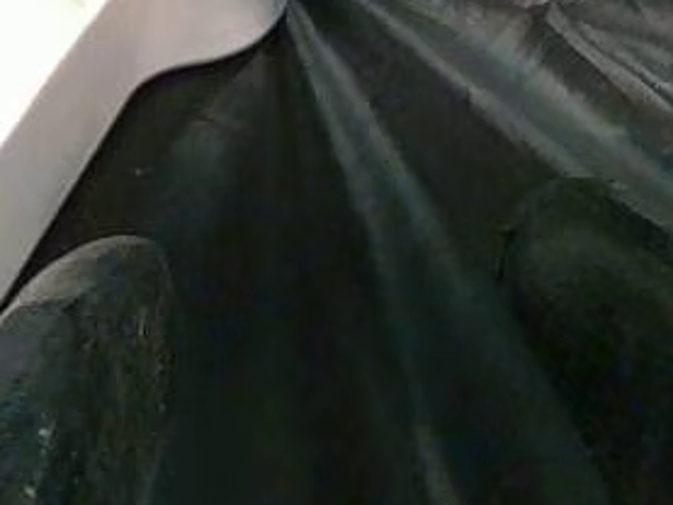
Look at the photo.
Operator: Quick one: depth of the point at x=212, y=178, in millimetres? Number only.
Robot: 160
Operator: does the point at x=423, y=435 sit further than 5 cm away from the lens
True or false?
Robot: true
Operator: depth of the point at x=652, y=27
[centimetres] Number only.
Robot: 19.2
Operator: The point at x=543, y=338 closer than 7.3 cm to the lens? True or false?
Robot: false
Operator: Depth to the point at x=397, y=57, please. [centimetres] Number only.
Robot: 17.9
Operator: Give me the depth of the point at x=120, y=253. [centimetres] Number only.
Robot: 9.2
